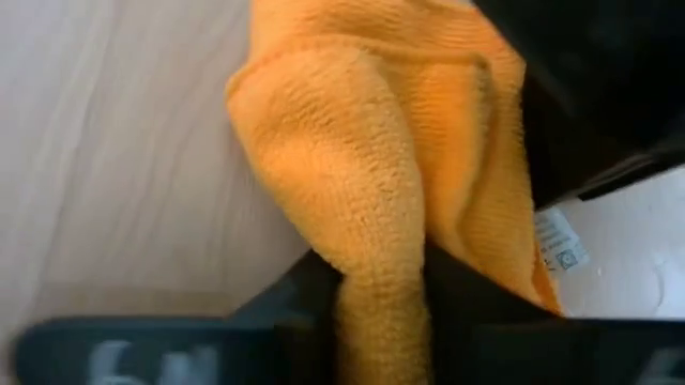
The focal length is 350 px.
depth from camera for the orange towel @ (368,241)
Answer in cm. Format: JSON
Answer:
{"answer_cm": 7.8}
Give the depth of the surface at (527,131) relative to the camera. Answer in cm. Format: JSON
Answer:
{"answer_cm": 10.7}
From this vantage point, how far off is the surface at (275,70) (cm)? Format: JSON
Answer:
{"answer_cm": 8.6}
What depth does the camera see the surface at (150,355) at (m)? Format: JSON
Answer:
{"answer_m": 0.034}
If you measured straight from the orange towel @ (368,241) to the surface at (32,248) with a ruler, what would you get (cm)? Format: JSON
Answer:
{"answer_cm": 6.8}
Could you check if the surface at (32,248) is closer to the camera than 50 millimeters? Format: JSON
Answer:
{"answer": false}
